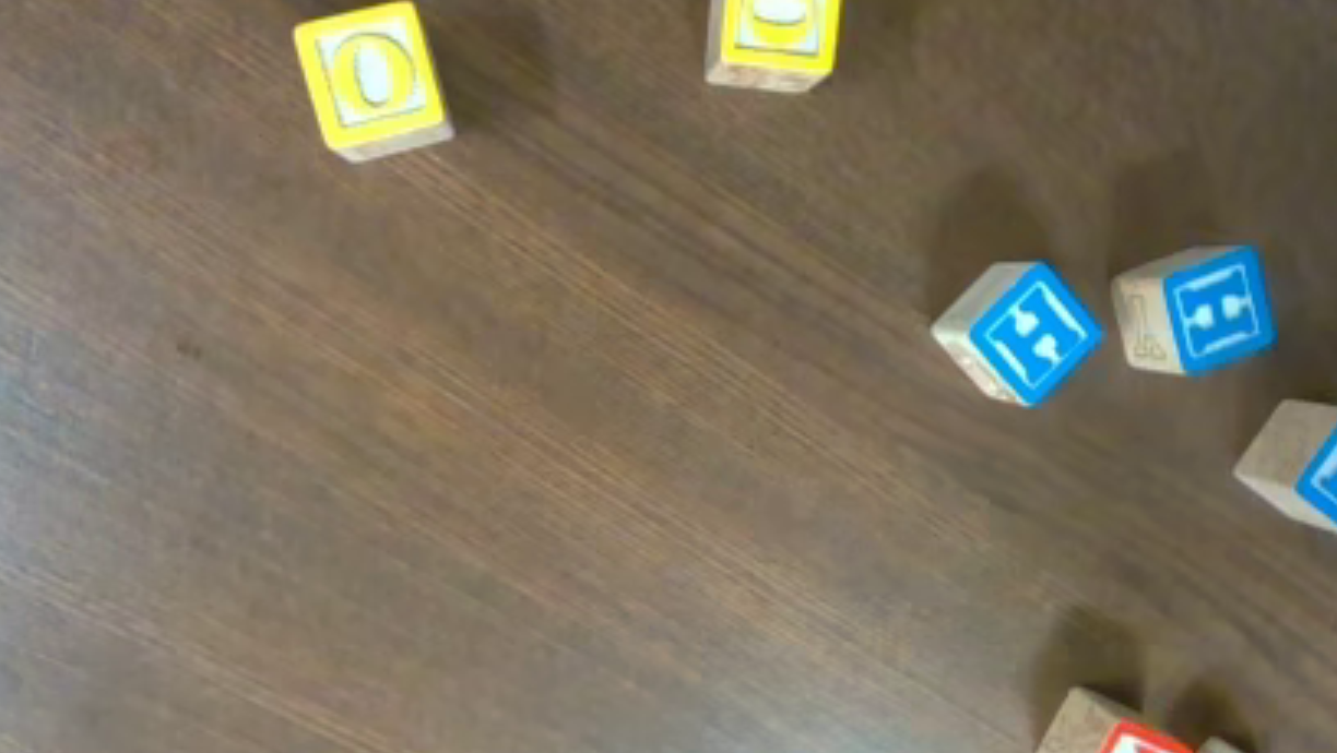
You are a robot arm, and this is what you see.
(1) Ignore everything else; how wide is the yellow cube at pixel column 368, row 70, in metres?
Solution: 0.031 metres
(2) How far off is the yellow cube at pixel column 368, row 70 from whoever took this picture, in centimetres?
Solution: 26.2 centimetres
